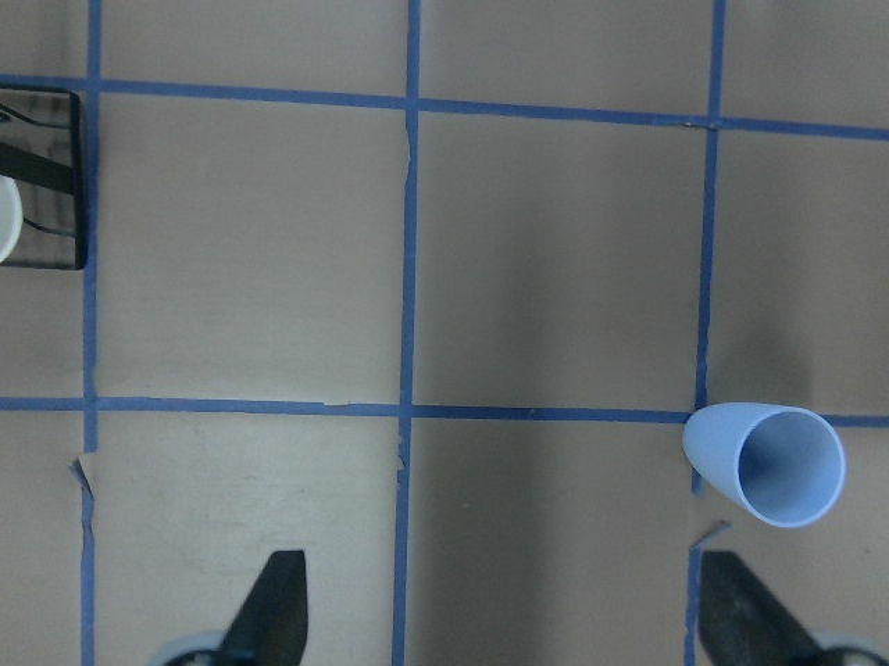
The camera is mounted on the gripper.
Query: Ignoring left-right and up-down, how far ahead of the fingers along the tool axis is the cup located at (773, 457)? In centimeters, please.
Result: 33
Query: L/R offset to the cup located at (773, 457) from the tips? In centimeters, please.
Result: right by 24
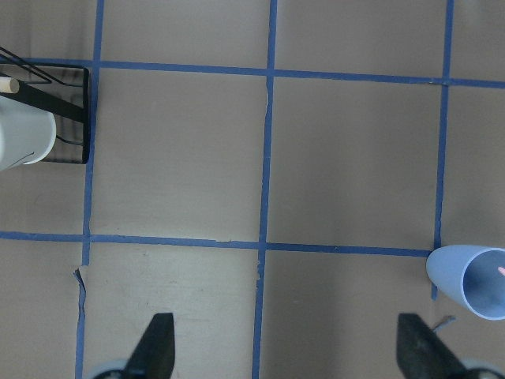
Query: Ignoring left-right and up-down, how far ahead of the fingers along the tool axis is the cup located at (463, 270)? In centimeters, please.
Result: 24
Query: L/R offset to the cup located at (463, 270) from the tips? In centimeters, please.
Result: right by 22
